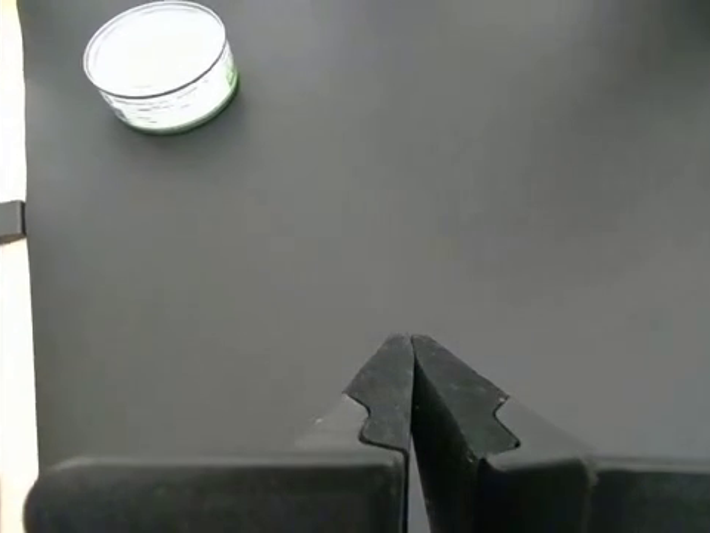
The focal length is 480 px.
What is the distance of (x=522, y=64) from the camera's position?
30.8 cm

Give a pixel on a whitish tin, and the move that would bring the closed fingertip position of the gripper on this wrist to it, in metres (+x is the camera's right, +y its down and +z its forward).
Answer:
(161, 67), offset (-0.126, -0.136, 0.174)

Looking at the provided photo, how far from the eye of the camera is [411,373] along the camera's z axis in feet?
0.274

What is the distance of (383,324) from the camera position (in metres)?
0.233

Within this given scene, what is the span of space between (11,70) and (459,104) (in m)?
0.312

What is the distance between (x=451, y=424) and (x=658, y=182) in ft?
0.826

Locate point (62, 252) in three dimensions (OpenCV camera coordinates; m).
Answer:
(-0.161, -0.008, 0.266)

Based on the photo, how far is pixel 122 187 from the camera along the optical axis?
0.285 meters

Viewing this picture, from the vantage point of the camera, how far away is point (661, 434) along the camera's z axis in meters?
0.200

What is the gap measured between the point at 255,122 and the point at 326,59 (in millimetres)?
68

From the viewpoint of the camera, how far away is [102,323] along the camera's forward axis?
0.801 ft

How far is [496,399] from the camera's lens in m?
0.073

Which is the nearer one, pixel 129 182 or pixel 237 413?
pixel 237 413

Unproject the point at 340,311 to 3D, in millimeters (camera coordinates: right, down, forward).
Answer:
(-7, 22, 238)

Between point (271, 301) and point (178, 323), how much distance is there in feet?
0.156

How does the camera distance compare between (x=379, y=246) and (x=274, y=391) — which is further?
(x=379, y=246)

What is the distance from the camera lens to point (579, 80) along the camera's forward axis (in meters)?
0.297

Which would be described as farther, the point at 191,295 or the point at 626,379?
the point at 191,295
